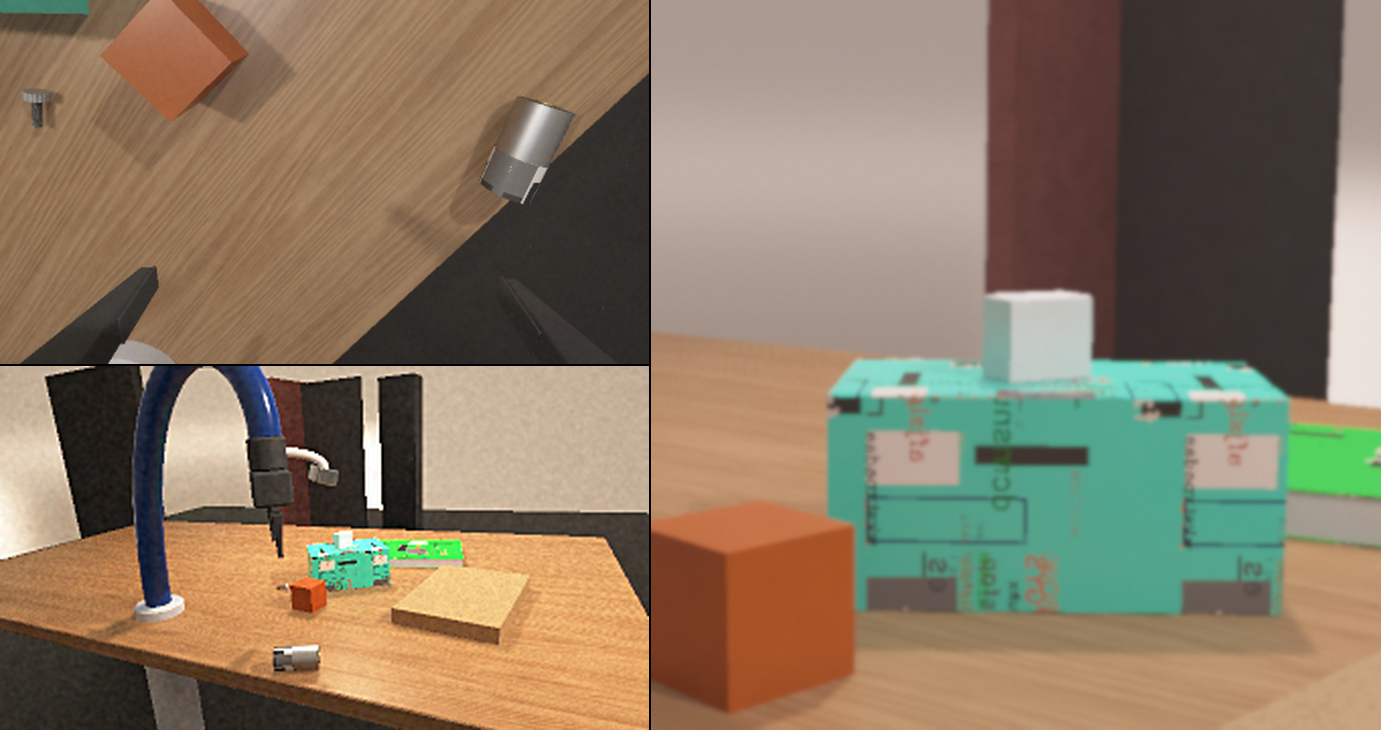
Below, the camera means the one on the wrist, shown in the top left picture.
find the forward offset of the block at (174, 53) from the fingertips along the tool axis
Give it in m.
0.09 meters

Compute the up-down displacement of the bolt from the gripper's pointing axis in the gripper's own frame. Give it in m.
Up by 0.02 meters

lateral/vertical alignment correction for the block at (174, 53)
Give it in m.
Left by 0.08 meters, up by 0.06 meters

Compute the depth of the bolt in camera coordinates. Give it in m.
0.23 meters

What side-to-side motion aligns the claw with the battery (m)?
Right by 0.12 meters

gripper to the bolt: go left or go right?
Left

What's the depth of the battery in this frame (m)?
0.22 meters

